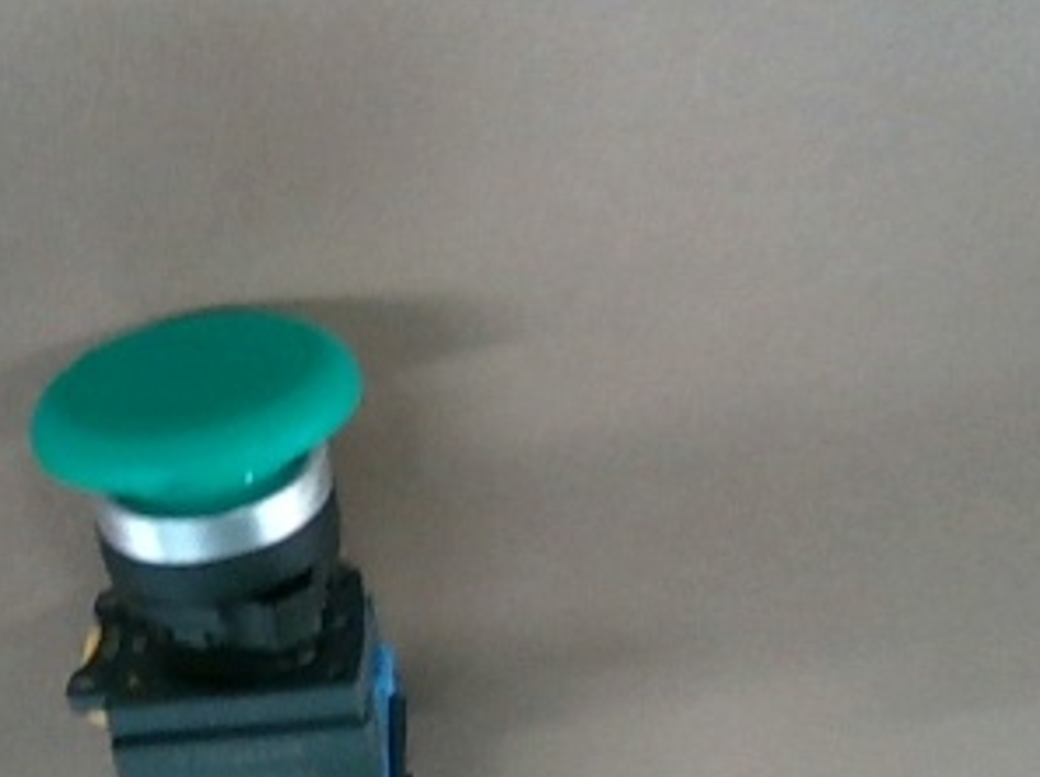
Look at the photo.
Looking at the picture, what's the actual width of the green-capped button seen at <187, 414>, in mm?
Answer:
Approximately 36 millimetres.
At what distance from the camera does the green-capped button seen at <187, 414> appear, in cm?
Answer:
Approximately 15.3 centimetres.
